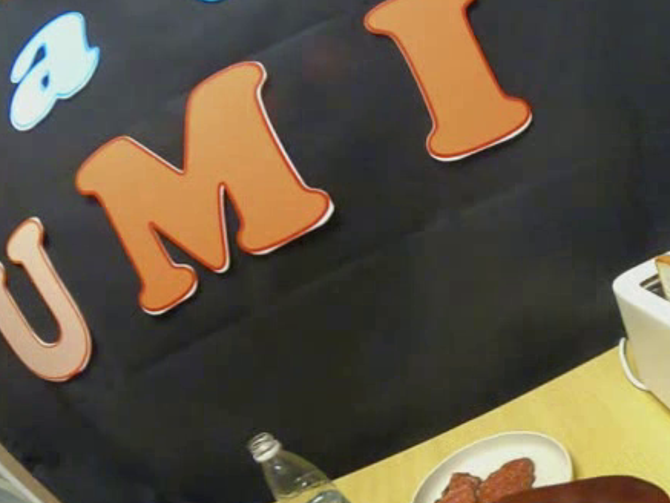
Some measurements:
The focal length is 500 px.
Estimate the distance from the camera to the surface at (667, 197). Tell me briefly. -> About 665 mm from the camera.
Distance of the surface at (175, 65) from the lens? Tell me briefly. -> 738 mm, roughly.
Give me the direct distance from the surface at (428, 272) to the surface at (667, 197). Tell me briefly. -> Around 425 mm.
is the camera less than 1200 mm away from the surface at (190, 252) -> Yep.
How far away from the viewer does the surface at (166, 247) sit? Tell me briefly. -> Around 784 mm.
